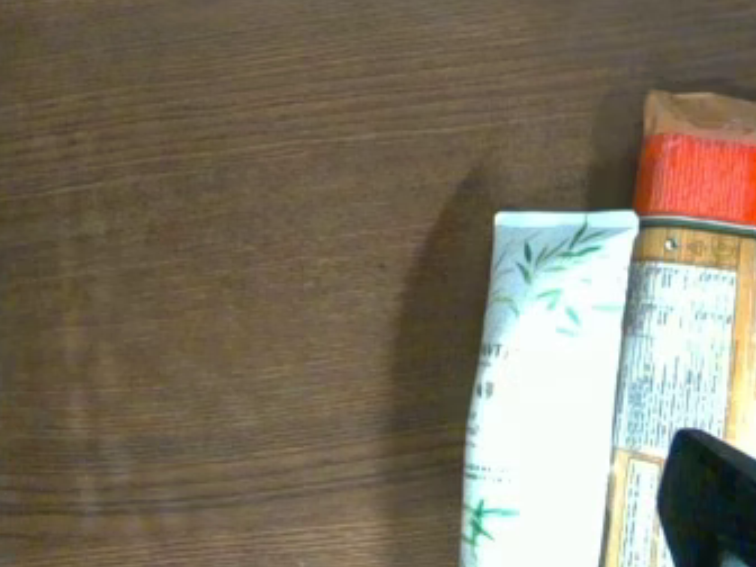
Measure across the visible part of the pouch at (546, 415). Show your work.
Real span ~ 5.6 cm
Opposite edges: (471, 407), (610, 423)
Span in the image = sqrt((610 - 471)**2 + (423 - 407)**2) = 140 px
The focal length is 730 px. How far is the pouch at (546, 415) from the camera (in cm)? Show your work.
Distance = focal length * real span / span in the image = 730 * 5.6 / 140 = 29.2 cm
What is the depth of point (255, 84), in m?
0.388
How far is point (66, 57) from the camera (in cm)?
40.4
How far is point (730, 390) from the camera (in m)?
0.294
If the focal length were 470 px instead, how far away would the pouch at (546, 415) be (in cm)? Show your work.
Distance = focal length * real span / span in the image = 470 * 5.6 / 140 = 18.8 cm
